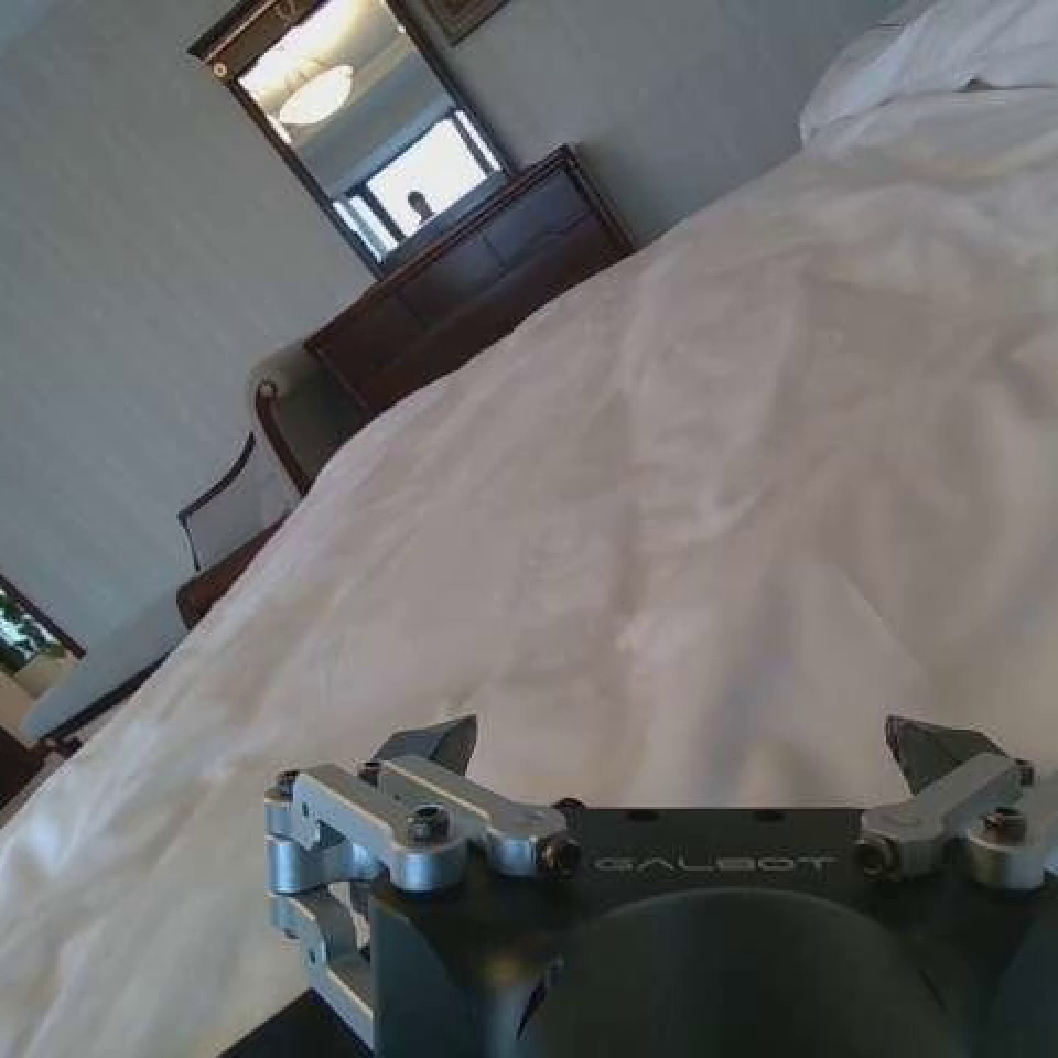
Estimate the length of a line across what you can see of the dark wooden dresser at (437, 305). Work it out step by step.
Physical size ≈ 113.9 cm
Edge pixels: (334, 375), (599, 197)
Apparent size = √((599 − 334)² + (375 − 197)²) = 319 px
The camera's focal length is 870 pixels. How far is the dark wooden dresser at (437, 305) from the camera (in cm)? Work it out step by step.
Depth = focal length × physical size / apparent size = 870 × 113.9 / 319 = 310.6 cm
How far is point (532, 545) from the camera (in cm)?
51.0
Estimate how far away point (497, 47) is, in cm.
309.5
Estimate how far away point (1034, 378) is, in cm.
29.2
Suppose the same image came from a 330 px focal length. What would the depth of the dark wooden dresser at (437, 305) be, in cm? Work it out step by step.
Depth = focal length × physical size / apparent size = 330 × 113.9 / 319 = 117.8 cm
